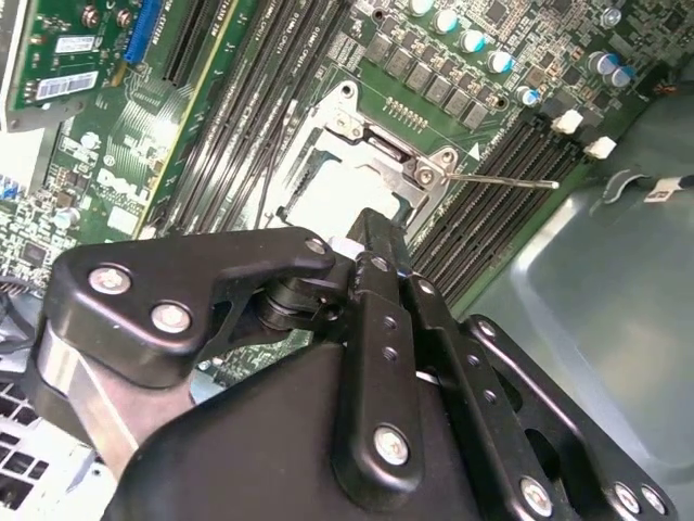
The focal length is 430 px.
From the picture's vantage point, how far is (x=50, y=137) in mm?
201

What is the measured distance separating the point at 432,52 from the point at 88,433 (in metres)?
0.183

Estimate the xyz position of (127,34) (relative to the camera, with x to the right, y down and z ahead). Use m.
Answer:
(-0.087, -0.090, 0.170)

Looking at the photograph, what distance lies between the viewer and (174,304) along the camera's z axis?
7.2 centimetres

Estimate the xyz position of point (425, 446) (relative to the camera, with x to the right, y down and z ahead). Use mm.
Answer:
(14, 33, 74)

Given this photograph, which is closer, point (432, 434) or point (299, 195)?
point (432, 434)

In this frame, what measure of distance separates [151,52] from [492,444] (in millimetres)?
201

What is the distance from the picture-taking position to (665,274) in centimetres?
15.2

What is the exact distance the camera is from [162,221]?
0.216 metres

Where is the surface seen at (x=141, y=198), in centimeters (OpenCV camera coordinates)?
(-10.5, -3.1, 21.9)

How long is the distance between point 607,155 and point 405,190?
0.090m

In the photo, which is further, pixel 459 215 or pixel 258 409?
pixel 459 215

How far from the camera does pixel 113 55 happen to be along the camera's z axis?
169mm

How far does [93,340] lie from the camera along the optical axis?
65 mm

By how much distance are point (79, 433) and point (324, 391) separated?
0.145ft

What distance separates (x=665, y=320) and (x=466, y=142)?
0.109 metres

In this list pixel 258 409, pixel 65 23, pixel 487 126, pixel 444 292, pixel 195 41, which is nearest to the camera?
pixel 258 409

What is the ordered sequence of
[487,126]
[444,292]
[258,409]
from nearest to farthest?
[258,409] → [487,126] → [444,292]

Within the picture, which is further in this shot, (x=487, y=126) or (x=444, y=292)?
(x=444, y=292)

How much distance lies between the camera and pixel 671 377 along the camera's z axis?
0.131 metres

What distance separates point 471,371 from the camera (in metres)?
0.090

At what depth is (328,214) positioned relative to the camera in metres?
0.214
